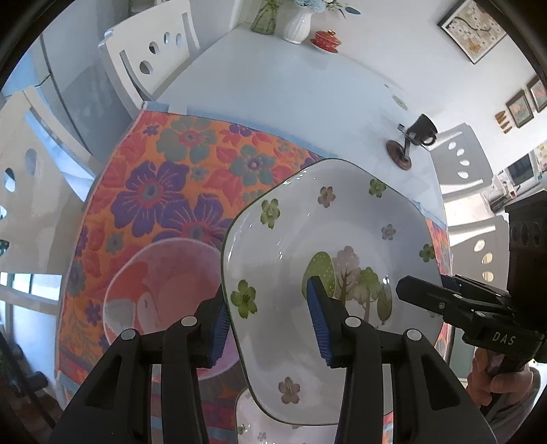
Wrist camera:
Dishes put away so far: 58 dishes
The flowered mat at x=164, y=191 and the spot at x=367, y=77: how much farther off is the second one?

34.1 cm

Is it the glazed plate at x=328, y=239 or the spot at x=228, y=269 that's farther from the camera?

The glazed plate at x=328, y=239

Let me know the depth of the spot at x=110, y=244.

20.6 cm

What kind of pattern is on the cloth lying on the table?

Large, colourful flowers

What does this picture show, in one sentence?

It shows a black gripper at a white table with a decorated plate, a pinkish bowl and a floral cloth.

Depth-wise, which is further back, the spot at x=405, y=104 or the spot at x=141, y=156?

The spot at x=405, y=104

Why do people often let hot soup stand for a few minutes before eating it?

They let it cool so that it doesn't burn their mouth.

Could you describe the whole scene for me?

A black gripper is over a table, with a large white oval plate in front of it. Under the plate are a pinkish bowl and a colourful floral cloth. White chairs stand around the table, and vases and a small red item sit at its far end.

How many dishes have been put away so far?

58 dishes

